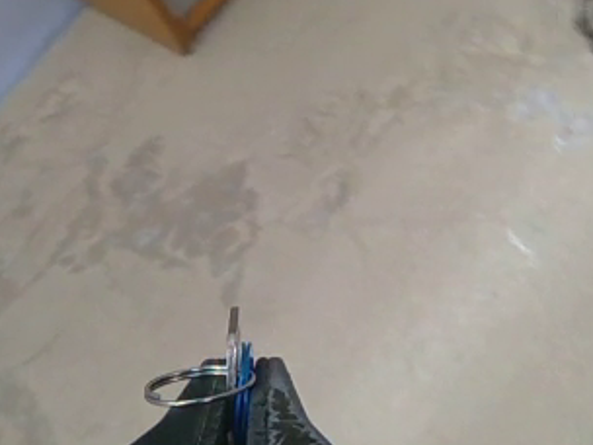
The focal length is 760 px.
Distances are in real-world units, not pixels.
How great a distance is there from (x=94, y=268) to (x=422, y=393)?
0.267 metres

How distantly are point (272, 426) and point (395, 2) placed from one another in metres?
0.523

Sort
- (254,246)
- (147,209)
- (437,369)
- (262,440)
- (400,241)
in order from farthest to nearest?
(147,209) → (254,246) → (400,241) → (437,369) → (262,440)

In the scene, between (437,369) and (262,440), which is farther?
(437,369)

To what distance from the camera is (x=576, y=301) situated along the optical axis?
1.423ft

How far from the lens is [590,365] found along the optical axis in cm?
41.5

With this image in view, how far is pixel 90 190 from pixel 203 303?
15.5 centimetres

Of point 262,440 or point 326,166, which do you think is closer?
point 262,440

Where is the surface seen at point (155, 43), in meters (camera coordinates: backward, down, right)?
(-0.657, -0.153, -0.122)

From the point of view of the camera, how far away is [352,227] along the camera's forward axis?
50.7 centimetres

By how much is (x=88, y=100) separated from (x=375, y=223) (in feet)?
0.972

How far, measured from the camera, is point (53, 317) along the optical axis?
561 millimetres

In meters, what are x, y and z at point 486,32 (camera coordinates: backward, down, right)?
(-0.539, -0.133, 0.134)

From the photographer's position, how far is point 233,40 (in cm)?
62.5

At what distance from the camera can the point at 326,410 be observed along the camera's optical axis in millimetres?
455

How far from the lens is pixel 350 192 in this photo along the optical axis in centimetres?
51.9

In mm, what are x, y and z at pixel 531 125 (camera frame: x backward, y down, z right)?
(-493, -62, 152)

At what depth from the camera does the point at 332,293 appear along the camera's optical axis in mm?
490

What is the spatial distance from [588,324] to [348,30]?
0.288 meters

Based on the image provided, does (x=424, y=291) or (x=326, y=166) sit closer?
(x=424, y=291)

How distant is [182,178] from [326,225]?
129 millimetres

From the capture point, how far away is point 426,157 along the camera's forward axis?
51.1 cm

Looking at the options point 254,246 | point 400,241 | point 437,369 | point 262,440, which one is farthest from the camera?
point 254,246
